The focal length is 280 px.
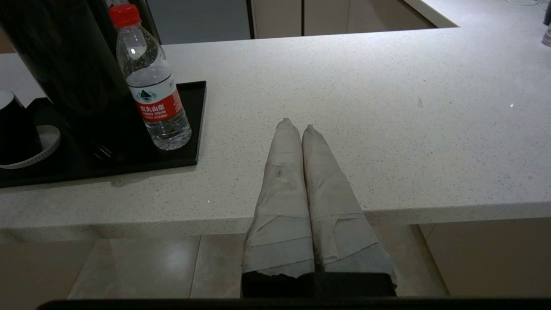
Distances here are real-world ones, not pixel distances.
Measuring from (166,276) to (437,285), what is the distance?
101.1 centimetres

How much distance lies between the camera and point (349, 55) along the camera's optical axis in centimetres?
65.7

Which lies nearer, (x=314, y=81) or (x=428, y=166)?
(x=428, y=166)

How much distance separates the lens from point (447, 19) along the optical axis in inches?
31.52

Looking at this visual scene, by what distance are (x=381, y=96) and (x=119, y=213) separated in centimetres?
47.7

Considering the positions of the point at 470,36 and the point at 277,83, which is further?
the point at 470,36

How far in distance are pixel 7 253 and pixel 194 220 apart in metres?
0.931

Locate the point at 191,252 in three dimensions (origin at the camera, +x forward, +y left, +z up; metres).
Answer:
(1.141, 0.357, -0.395)

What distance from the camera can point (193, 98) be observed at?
0.555m

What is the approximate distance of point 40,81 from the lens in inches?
15.79

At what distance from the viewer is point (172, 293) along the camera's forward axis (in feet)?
3.415

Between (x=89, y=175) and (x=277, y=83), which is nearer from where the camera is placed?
(x=89, y=175)

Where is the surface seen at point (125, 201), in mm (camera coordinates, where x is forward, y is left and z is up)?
(380, 211, -62)

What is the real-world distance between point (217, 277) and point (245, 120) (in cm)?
79.7

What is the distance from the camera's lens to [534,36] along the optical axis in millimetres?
682

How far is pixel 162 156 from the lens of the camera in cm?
43.8

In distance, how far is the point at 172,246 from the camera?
117.6 cm
